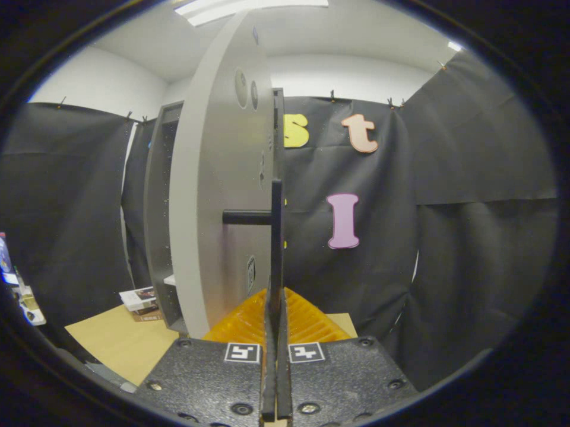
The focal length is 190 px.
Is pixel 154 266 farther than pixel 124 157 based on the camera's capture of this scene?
No

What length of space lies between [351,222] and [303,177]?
36.0 centimetres

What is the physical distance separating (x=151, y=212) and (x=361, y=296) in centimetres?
111.9

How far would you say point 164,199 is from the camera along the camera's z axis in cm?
53.8

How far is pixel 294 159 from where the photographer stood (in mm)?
969

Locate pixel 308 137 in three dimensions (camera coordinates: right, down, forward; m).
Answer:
(0.134, -0.476, 0.970)

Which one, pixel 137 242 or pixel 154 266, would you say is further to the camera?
pixel 137 242

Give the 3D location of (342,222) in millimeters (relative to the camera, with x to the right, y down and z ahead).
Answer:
(296, 50, 947)

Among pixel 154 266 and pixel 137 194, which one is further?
pixel 137 194

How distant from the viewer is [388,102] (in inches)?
38.78

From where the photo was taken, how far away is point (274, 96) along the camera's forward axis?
1.413ft

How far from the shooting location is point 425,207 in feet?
2.677

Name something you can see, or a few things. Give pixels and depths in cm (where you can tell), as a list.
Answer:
- stacked books (141,302): 58.3 cm
- swung-out grey cabinet door (219,196)

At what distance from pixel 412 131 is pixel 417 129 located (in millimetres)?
56

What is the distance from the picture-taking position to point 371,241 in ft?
3.078

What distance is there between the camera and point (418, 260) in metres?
0.850

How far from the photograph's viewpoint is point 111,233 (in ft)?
2.788

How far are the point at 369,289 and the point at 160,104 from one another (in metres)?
2.832
